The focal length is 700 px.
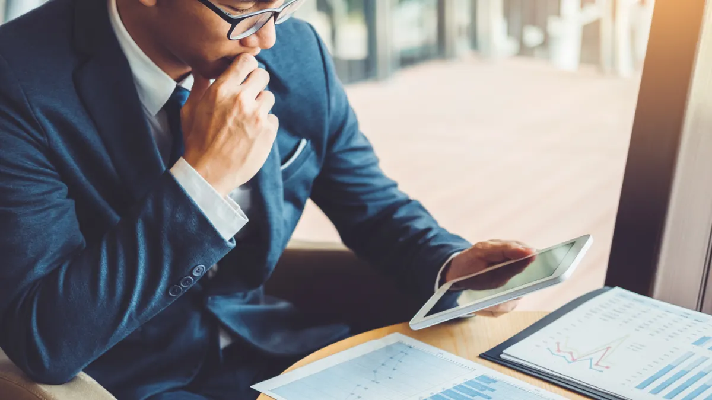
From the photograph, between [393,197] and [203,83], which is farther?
[393,197]

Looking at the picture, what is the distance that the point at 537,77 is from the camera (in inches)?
328

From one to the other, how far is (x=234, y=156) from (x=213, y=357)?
44cm

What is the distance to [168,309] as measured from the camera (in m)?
1.25

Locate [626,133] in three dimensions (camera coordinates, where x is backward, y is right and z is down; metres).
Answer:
(-5.57, 2.14, -0.53)

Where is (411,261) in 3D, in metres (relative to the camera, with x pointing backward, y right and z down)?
(-1.38, 0.11, 0.12)

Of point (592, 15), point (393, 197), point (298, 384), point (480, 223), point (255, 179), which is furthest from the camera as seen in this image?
point (592, 15)

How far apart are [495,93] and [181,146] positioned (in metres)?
6.47

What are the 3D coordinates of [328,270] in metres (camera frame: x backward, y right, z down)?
(-1.55, -0.06, 0.16)

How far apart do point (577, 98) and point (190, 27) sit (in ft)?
21.4

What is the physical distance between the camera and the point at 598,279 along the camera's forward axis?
10.5ft

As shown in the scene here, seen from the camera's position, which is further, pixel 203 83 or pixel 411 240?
pixel 411 240

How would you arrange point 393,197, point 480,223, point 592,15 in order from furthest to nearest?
1. point 592,15
2. point 480,223
3. point 393,197

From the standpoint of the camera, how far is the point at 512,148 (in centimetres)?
534

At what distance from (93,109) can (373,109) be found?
5.56m

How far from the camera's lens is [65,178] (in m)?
1.13

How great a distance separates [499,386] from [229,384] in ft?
1.73

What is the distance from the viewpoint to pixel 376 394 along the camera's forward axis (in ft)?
3.27

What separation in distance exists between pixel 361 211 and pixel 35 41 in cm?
70

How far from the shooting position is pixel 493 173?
4.75m

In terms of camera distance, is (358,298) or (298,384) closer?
(298,384)

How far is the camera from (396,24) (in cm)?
851

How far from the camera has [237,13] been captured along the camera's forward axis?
1.09 m
